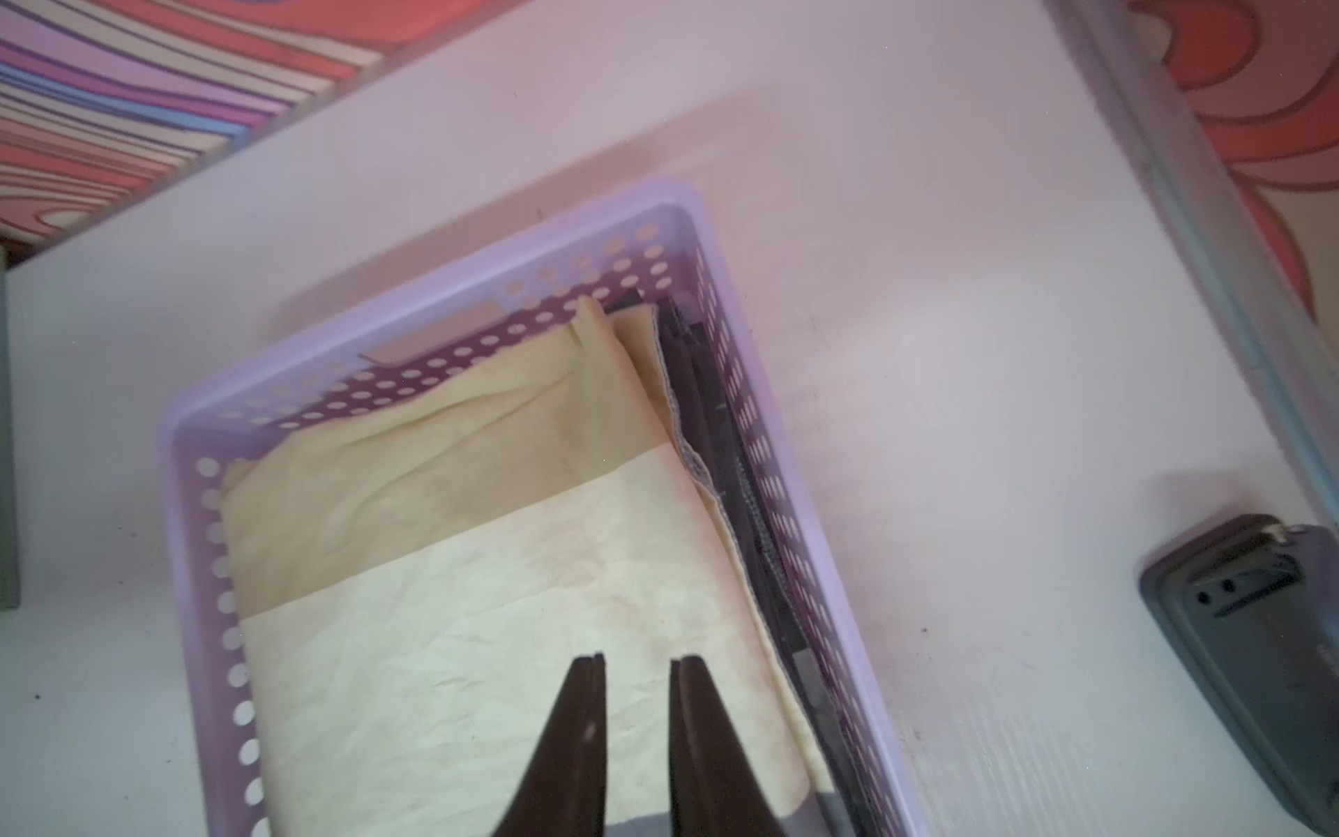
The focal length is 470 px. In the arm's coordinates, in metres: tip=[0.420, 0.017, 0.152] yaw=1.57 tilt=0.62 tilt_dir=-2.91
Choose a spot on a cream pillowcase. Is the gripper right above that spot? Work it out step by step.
Cream pillowcase: pixel (472, 688)
Where the gripper would land: (689, 600)
Offset right in the picture ≈ -0.079 m
Offset up in the picture ≈ -0.032 m
Picture right, in the arm's axes = (cos(yaw), sin(yaw)) = (cos(1.57), sin(1.57)) = (0.001, 1.000)
Picture up, in the arm's axes = (-sin(yaw), cos(yaw)) = (-1.000, 0.001)
Move = offset right × picture right + offset up × picture up = -0.079 × (0.001, 1.000) + (-0.032) × (-1.000, 0.001) = (0.032, -0.079) m
Goal = tip + move = (0.420, 0.017) + (0.032, -0.079) = (0.452, -0.062) m
Distance to move = √(0.032² + (-0.079)²) = 0.085 m
Lined up (within 0.02 m)? 0.085 ≥ 0.02, so no
